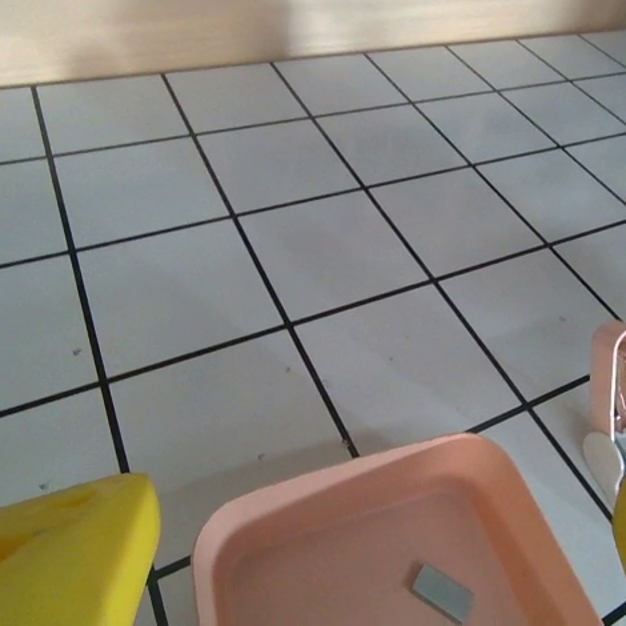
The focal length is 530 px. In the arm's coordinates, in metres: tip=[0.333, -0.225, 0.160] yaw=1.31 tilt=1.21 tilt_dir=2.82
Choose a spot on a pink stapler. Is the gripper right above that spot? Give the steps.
Pink stapler: pixel (617, 373)
Going straight down, the gripper lands: below the picture
Offset right in the picture ≈ 0.128 m
Offset up in the picture ≈ 0.109 m
Picture right, in the arm's axes = (cos(yaw), sin(yaw)) = (cos(1.31), sin(1.31)) = (0.258, 0.966)
Picture up, in the arm's axes = (-sin(yaw), cos(yaw)) = (-0.966, 0.258)
Move = offset right × picture right + offset up × picture up = 0.128 × (0.258, 0.966) + 0.109 × (-0.966, 0.258) = (-0.072, 0.152) m
Target = tip + move = (0.333, -0.225) + (-0.072, 0.152) = (0.261, -0.073) m
Distance to move = √((-0.072)² + 0.152²) = 0.168 m
Lined up (within 0.02 m)? 0.168 ≥ 0.02, so no
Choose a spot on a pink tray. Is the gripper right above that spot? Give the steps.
Pink tray: pixel (341, 489)
Going straight down, the gripper lands: below the picture
Offset right in the picture ≈ 0.001 m
Offset up in the picture ≈ 0.054 m
Picture right, in the arm's axes = (cos(yaw), sin(yaw)) = (cos(1.31), sin(1.31)) = (0.258, 0.966)
Picture up, in the arm's axes = (-sin(yaw), cos(yaw)) = (-0.966, 0.258)
Move = offset right × picture right + offset up × picture up = 0.001 × (0.258, 0.966) + 0.054 × (-0.966, 0.258) = (-0.052, 0.015) m
Target = tip + move = (0.333, -0.225) + (-0.052, 0.015) = (0.281, -0.210) m
Distance to move = √((-0.052)² + 0.015²) = 0.054 m
Lined up (within 0.02 m)? 0.054 ≥ 0.02, so no
